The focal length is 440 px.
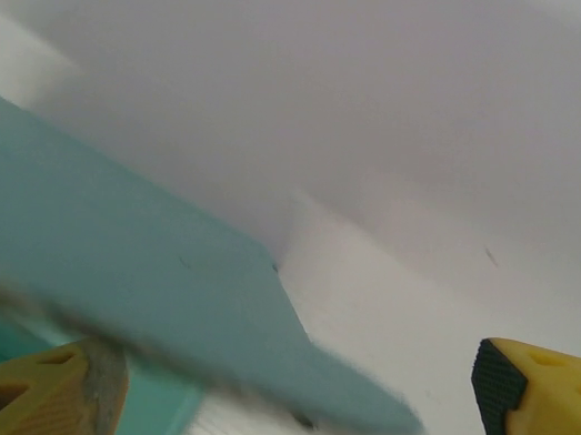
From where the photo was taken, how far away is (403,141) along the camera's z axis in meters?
0.202

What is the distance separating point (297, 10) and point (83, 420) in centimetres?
19.3

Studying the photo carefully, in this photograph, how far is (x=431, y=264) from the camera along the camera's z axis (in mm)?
199

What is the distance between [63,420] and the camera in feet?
0.245

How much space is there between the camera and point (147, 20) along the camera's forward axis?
21.3 centimetres

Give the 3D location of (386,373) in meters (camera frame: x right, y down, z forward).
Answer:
(0.043, 0.070, 0.198)

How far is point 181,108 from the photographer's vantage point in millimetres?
210

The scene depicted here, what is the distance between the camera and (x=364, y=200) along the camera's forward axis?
202 millimetres

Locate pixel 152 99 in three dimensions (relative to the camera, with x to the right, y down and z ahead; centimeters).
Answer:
(-6.8, -5.8, 21.1)

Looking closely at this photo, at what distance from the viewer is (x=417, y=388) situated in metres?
0.197

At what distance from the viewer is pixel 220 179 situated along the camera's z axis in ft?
0.679

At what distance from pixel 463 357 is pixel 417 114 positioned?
113mm

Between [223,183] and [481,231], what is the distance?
122mm

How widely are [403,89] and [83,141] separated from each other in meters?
0.158

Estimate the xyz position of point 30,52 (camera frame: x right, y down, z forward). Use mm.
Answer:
(-132, -84, 217)

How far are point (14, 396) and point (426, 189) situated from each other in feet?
0.565

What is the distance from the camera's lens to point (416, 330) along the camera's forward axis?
198 millimetres

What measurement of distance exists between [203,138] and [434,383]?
6.13 inches
